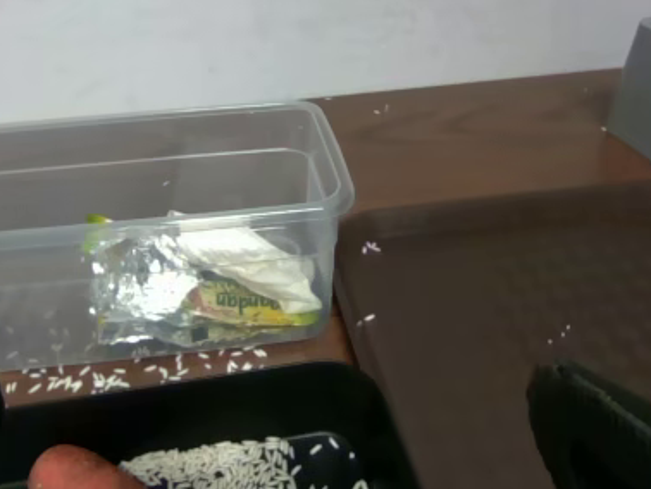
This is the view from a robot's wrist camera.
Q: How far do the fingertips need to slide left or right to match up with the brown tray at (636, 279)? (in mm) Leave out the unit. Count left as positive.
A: -231
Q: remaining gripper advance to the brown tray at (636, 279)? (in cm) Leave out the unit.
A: 21.8
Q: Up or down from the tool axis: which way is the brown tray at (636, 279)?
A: down
